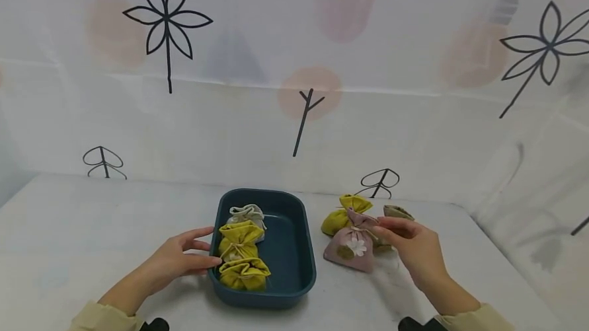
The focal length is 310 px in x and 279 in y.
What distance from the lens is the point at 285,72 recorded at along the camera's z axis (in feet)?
1.754

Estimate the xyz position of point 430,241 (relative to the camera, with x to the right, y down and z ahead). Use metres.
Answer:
(0.187, 0.116, 0.478)

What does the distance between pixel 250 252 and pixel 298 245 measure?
107 mm

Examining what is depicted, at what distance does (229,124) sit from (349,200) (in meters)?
0.279

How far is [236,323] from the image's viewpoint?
0.463 metres

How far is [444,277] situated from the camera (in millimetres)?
442

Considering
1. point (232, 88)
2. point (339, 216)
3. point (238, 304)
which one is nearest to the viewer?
point (238, 304)

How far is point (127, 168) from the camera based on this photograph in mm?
666

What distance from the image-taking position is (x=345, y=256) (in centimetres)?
57.3

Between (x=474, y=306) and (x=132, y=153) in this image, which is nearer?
(x=474, y=306)

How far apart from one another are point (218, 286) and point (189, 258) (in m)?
0.061

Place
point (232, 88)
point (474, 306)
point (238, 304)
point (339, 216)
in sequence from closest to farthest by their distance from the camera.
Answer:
point (474, 306)
point (238, 304)
point (232, 88)
point (339, 216)

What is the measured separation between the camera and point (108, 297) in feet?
1.206

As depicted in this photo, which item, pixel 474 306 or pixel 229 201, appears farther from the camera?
pixel 229 201

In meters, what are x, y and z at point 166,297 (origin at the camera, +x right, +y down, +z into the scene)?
(-0.195, 0.223, 0.467)

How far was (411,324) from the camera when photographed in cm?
44.9

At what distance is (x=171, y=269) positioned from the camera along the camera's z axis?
0.425m

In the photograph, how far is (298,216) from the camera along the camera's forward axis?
0.605 metres

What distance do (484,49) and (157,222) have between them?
2.230ft

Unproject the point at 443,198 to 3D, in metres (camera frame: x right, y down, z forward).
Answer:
(0.341, 0.083, 0.788)

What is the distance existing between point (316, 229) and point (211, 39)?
450 mm

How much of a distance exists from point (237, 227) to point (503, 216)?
0.557 m
